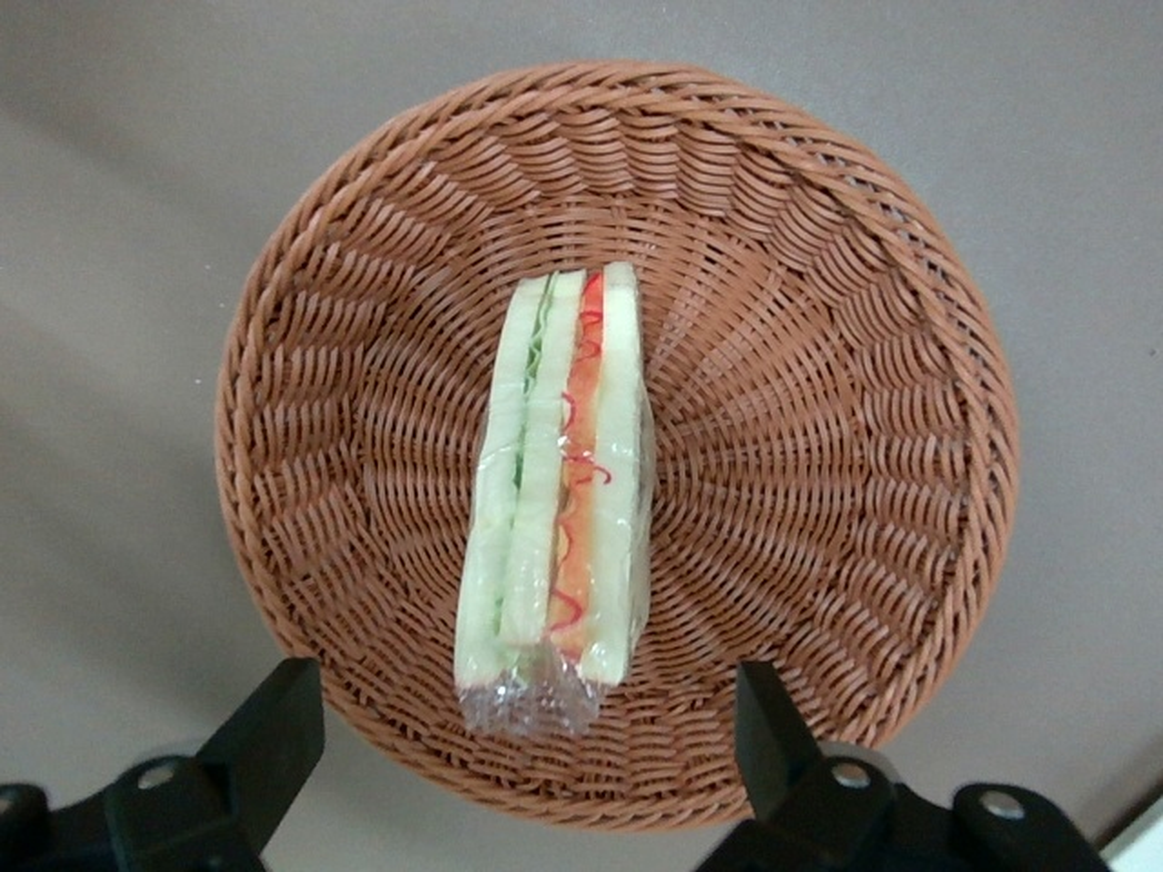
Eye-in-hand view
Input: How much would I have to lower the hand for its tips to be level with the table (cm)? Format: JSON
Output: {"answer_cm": 15.4}
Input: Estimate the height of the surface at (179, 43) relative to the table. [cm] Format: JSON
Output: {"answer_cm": 0.0}
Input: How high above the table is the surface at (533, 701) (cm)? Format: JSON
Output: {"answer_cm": 13.0}
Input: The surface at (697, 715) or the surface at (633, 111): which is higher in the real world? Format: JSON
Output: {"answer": "surface at (633, 111)"}
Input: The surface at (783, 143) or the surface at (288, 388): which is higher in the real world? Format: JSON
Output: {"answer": "surface at (783, 143)"}
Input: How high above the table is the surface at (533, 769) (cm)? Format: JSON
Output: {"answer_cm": 4.3}
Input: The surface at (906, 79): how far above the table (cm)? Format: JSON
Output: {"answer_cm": 0.0}
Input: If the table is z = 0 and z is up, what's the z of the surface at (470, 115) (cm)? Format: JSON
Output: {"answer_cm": 5.5}
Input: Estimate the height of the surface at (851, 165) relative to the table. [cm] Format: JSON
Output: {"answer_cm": 5.5}
